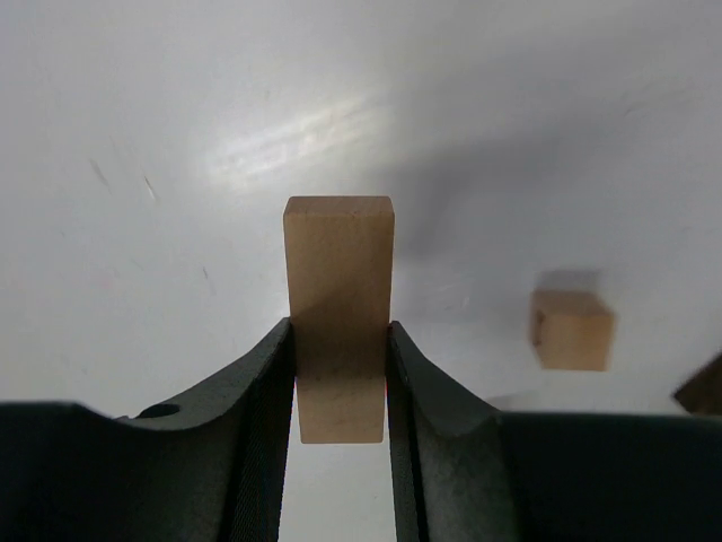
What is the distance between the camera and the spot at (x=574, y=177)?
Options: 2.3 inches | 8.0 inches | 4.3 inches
8.0 inches
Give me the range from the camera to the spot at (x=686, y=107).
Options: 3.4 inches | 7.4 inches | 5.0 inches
7.4 inches
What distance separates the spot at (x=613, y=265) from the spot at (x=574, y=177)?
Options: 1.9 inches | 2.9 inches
1.9 inches
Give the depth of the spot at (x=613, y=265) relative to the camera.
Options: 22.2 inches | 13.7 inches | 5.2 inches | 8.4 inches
8.4 inches
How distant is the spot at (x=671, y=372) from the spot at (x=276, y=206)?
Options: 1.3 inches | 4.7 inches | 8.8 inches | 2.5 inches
8.8 inches
